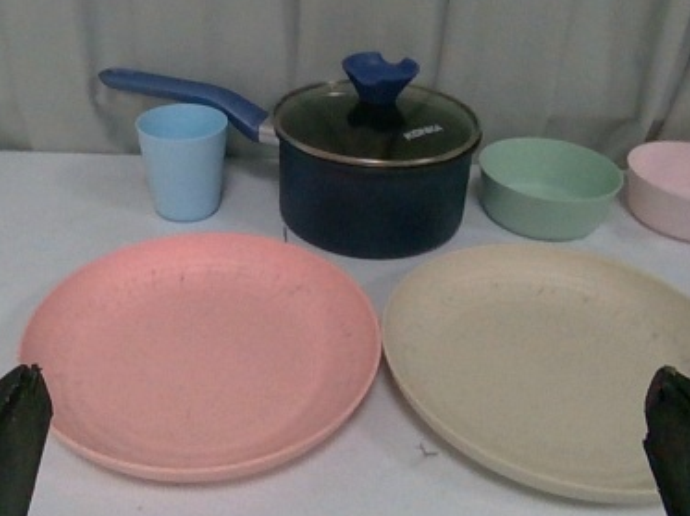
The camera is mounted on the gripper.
<question>Would the pink plate at (200, 348) remain out ahead of the end effector after it moves 10 cm forward?</question>
<answer>Yes</answer>
<question>Compared with the jaws, is the pink plate at (200, 348) on the left or the right?</question>
<answer>Left</answer>
<question>whats the distance gripper tips -> the beige plate at (570, 363)</question>
<answer>42.4 cm</answer>
